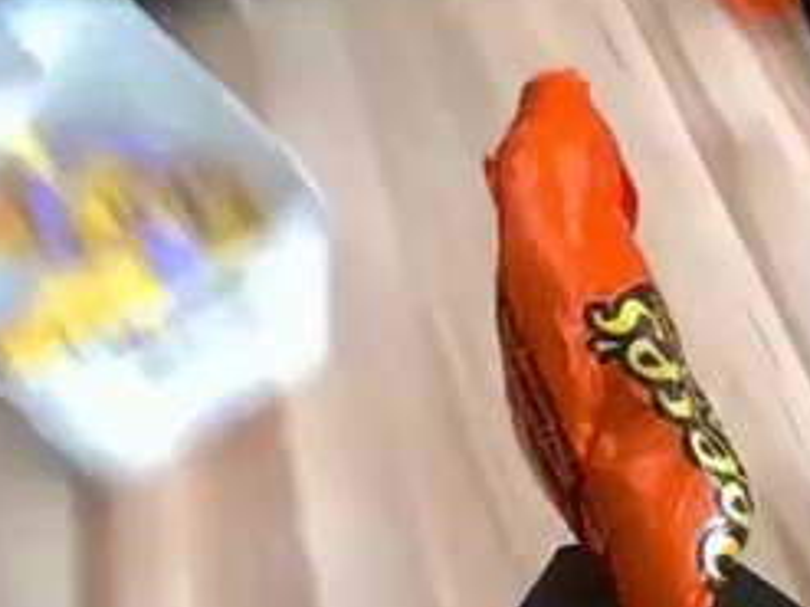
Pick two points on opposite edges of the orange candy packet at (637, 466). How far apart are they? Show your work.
Physical size: about 1.7 cm
Opposite edges: (548, 489), (729, 444)
Size in the image = sqrt((729 - 548)^2 + (489 - 444)^2) = 187 px
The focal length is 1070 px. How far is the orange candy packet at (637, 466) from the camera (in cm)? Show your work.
Depth = focal length * physical size / size in the image = 1070 * 1.7 / 187 = 9.7 cm
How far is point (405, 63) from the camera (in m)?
0.572
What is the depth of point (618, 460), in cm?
9.4
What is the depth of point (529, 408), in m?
0.101
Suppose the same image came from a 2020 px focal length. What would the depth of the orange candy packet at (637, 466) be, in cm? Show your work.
Depth = focal length * physical size / size in the image = 2020 * 1.7 / 187 = 18.4 cm
